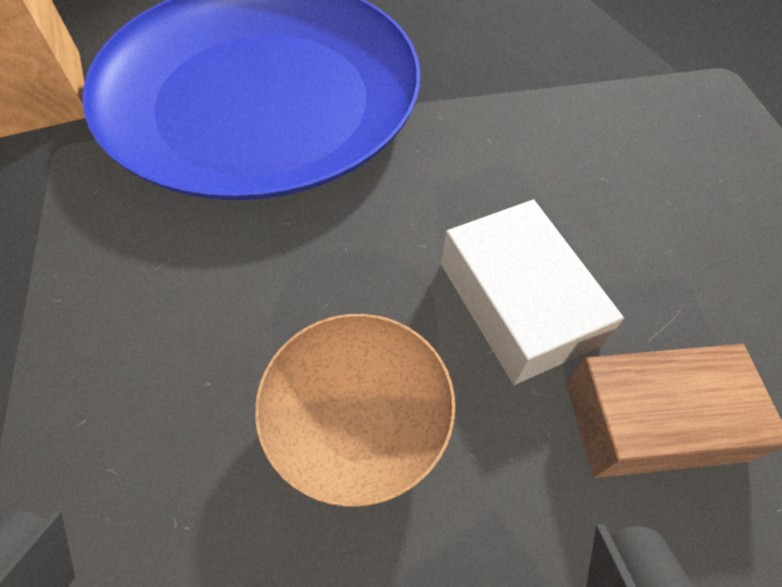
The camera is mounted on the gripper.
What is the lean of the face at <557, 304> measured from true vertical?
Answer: 90°
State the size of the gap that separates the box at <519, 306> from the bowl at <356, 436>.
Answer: 39 millimeters
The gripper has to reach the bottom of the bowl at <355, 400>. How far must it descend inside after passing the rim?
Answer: 33 millimeters
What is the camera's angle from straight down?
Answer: 31°
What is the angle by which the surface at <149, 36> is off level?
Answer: 36°
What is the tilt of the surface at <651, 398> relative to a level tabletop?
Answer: 0°
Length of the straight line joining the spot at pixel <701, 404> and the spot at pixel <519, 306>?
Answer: 93 millimeters
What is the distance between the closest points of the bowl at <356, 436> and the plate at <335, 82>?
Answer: 97 millimeters
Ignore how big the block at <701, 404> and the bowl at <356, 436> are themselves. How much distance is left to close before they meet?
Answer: 67 millimeters
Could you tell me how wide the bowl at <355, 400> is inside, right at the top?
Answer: 88 millimeters
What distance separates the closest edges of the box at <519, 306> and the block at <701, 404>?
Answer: 10 millimeters
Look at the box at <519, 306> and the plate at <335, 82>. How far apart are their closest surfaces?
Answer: 76 millimeters
